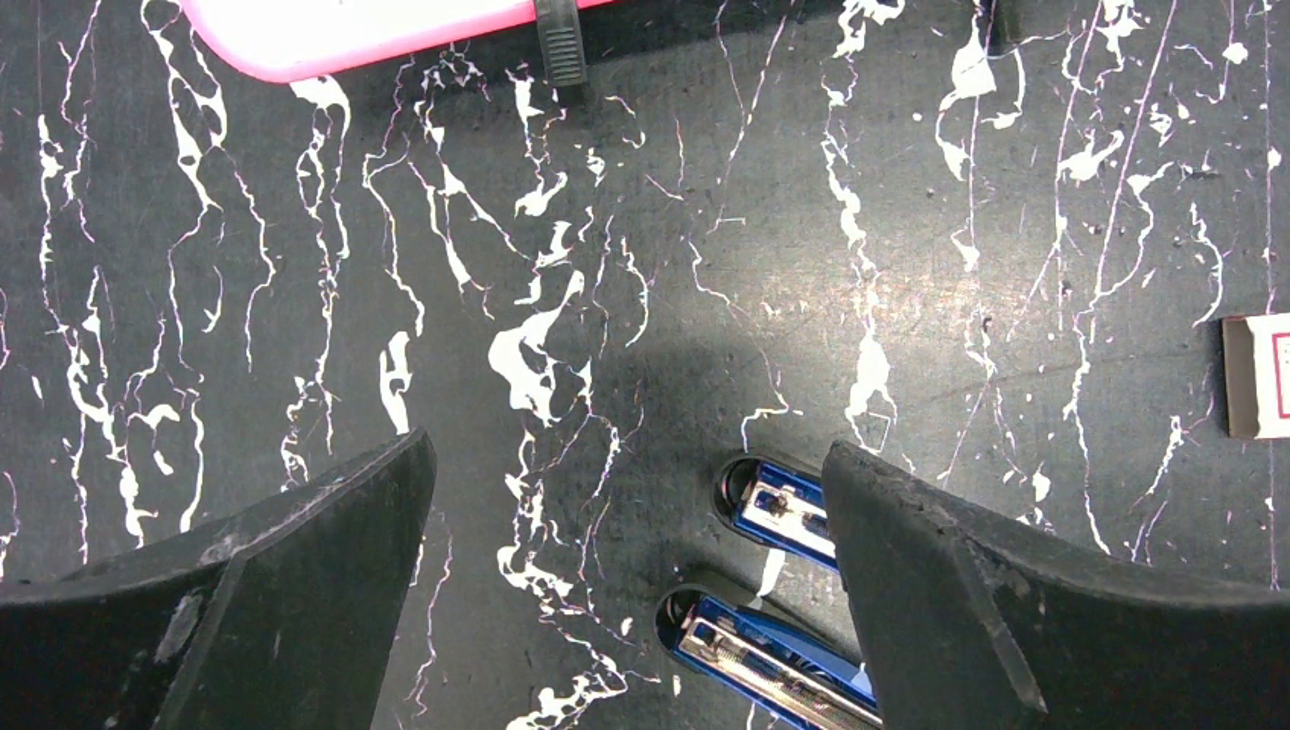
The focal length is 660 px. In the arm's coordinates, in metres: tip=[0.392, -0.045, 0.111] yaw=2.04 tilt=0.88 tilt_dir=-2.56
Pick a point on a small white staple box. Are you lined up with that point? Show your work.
Small white staple box: pixel (1255, 335)
Where the gripper would land if lowered straight down: (662, 419)
Error right in the picture ≈ 0.186 m
Error up in the picture ≈ 0.028 m
Picture right, in the arm's axes = (cos(yaw), sin(yaw)) = (cos(2.04), sin(2.04)) = (-0.452, 0.892)
Picture up, in the arm's axes = (-sin(yaw), cos(yaw)) = (-0.892, -0.452)
Move = error right × picture right + error up × picture up = 0.186 × (-0.452, 0.892) + 0.028 × (-0.892, -0.452) = (-0.109, 0.153) m
Target = tip + move = (0.392, -0.045) + (-0.109, 0.153) = (0.283, 0.108) m
Length of the move = √((-0.109)² + 0.153²) = 0.188 m
Lined up (within 0.02 m)? 0.188 ≥ 0.02, so no
